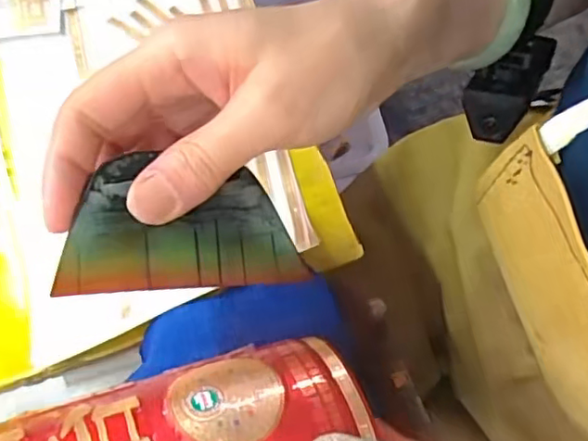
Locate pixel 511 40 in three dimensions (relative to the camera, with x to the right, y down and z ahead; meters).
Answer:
(0.106, -0.088, 0.291)

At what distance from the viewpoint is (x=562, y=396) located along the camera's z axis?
0.777ft

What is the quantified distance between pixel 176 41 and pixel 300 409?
5.32 inches

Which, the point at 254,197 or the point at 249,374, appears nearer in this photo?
the point at 249,374

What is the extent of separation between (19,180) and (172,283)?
0.187 m

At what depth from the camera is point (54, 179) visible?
21.0cm

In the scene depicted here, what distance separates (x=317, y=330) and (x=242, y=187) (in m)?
0.089

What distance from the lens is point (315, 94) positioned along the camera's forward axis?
0.678ft

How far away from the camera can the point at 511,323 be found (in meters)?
0.330

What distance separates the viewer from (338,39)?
21.2 cm

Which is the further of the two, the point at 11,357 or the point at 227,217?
the point at 11,357

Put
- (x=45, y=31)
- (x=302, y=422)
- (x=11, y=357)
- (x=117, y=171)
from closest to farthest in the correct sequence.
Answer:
(x=302, y=422)
(x=117, y=171)
(x=11, y=357)
(x=45, y=31)

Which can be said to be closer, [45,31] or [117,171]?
[117,171]

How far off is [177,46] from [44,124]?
0.189 m

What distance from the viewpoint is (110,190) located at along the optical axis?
0.219 m

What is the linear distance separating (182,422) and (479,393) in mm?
222

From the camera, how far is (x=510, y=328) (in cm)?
33.0

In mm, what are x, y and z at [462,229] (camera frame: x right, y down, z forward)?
(110, 6, 390)

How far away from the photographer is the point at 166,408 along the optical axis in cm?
19.9

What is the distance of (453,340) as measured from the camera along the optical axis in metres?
0.391

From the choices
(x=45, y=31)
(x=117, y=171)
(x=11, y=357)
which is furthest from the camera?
(x=45, y=31)

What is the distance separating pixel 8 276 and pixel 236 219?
0.565 feet

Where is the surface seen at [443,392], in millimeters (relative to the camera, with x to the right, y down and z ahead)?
(99, 114, 397)
